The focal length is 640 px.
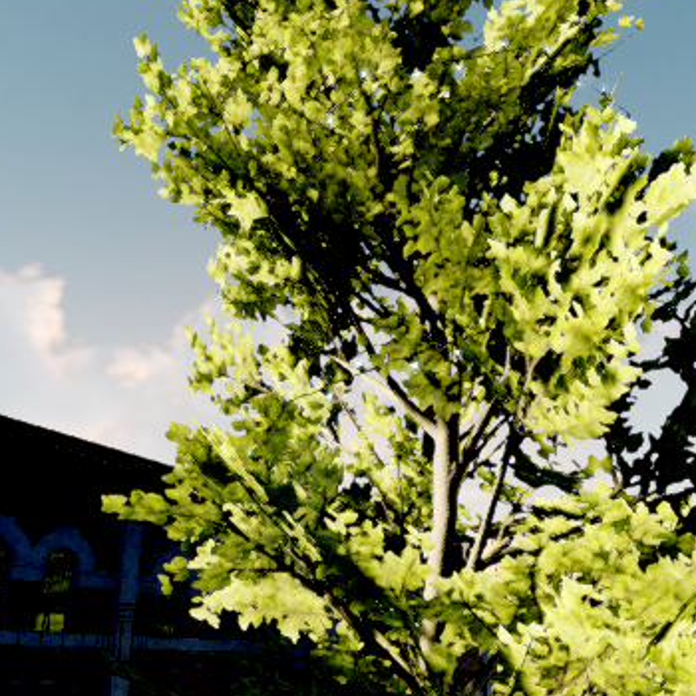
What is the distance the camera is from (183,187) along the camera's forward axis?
8.24 metres

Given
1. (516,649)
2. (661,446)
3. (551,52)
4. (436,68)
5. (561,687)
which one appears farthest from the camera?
(551,52)

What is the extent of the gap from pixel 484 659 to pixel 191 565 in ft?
41.0

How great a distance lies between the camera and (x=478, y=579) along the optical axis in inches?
207

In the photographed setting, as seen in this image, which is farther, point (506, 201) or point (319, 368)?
point (319, 368)

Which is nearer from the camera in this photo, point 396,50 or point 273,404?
point 273,404

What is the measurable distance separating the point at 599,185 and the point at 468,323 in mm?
1566

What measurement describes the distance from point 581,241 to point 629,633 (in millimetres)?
3349

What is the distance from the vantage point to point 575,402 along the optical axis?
5.53 m

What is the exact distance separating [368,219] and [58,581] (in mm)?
6552

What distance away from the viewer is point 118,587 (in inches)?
354

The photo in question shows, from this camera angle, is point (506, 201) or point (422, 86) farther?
point (422, 86)

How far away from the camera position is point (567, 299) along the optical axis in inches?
183

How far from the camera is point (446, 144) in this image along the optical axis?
778 cm

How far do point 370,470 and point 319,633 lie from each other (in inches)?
108

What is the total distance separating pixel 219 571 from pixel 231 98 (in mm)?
5453

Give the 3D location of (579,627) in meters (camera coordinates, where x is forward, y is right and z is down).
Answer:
(4.56, 1.72, 2.08)

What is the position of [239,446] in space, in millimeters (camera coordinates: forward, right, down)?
(6388, -1107, 1028)

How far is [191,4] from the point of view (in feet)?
34.9

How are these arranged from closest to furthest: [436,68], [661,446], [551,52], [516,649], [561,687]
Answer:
1. [516,649]
2. [561,687]
3. [661,446]
4. [436,68]
5. [551,52]

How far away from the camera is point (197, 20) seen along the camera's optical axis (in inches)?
397

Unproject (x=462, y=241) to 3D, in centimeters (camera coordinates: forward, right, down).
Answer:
(604, 104, -94)

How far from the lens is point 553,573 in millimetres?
5124
